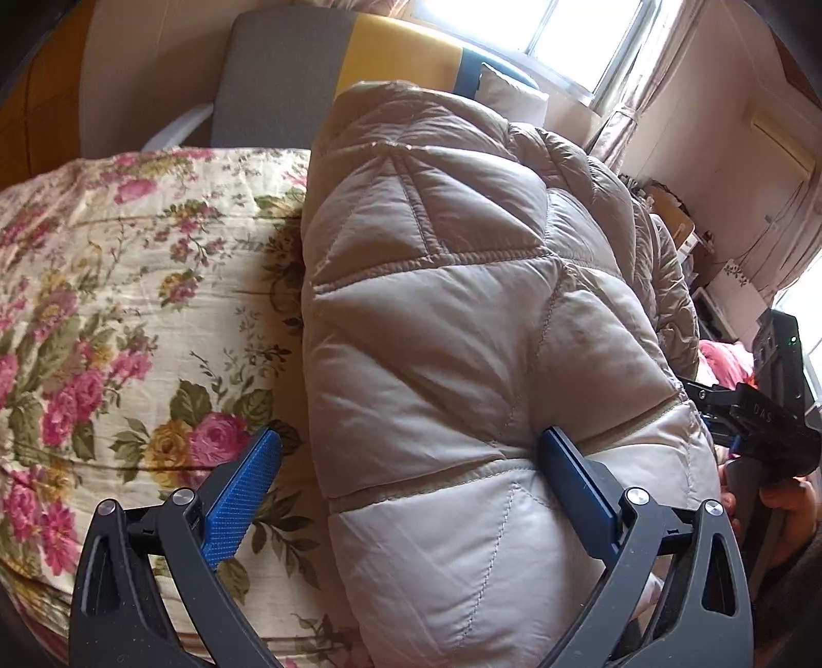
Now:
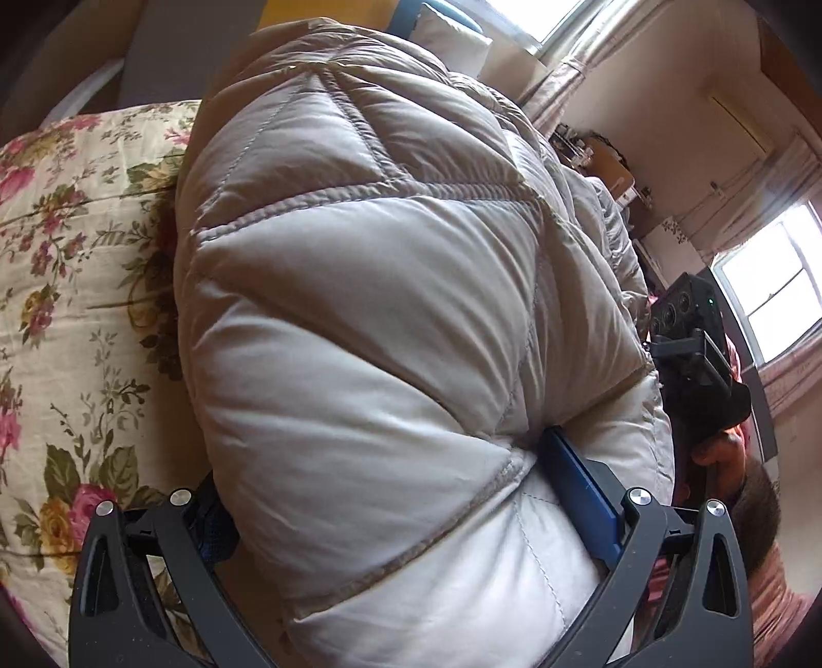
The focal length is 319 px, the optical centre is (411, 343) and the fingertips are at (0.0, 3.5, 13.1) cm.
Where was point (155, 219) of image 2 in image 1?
[289, 239]
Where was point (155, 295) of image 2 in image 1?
[295, 292]
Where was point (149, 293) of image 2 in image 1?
[289, 289]
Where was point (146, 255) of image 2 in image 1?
[284, 263]
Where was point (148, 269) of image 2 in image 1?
[286, 273]
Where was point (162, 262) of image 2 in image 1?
[298, 270]
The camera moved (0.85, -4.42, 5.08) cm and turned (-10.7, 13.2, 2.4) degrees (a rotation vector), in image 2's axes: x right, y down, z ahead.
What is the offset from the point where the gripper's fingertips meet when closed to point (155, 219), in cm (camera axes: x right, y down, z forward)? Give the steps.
In image 1: (289, 239)
Lens distortion: too large to triangulate
Depth by eye: about 15.0 cm
Right of the camera: about -17.2 cm
Down from the camera: about -8.4 cm
From the fingertips = (right, down, depth) - fingertips = (-17.2, -8.4, 15.0) - (0.0, 3.5, 13.1) = (-17.2, -11.9, 1.9) cm
Between the fingers? no
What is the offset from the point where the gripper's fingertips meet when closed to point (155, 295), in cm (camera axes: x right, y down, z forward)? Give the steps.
In image 1: (295, 292)
Lens distortion: too large to triangulate
Depth by eye: about 13.2 cm
Right of the camera: about -14.2 cm
Down from the camera: about -2.7 cm
From the fingertips = (right, down, depth) - fingertips = (-14.2, -2.7, 13.2) - (0.0, 3.5, 13.1) = (-14.2, -6.2, 0.1) cm
Between the fingers? no
